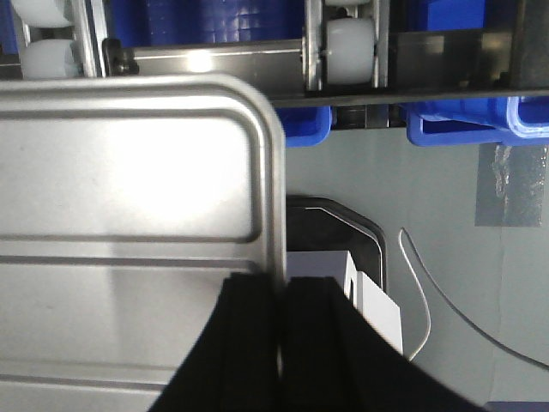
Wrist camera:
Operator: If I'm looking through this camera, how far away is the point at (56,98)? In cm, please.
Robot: 12.5
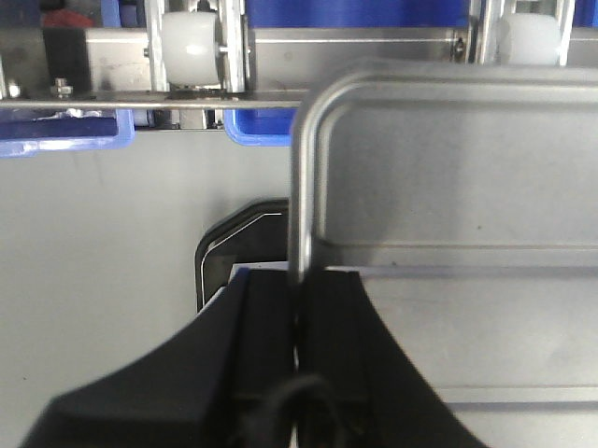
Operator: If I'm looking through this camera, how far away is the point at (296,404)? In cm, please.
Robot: 8.1
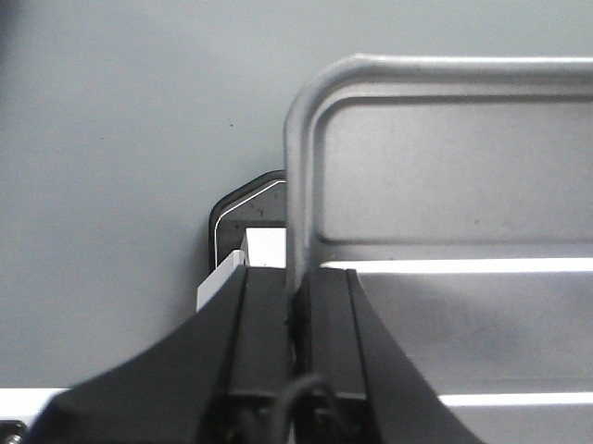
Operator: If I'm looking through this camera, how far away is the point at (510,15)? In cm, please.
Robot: 108.0
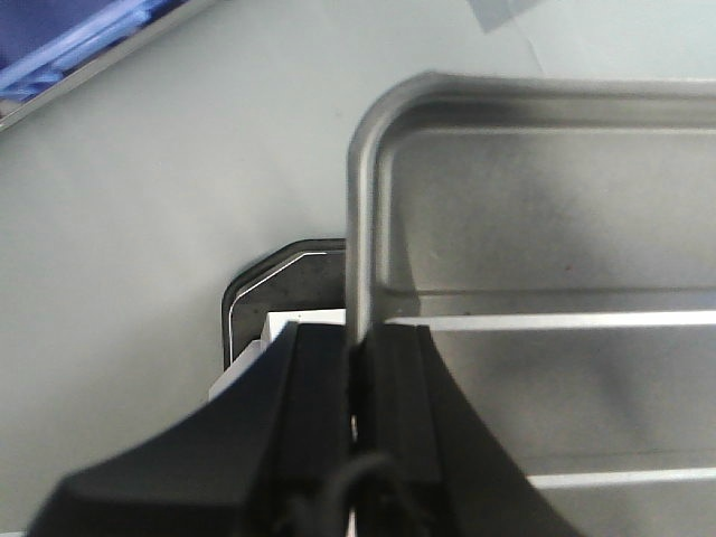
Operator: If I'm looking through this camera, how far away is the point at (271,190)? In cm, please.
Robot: 93.7
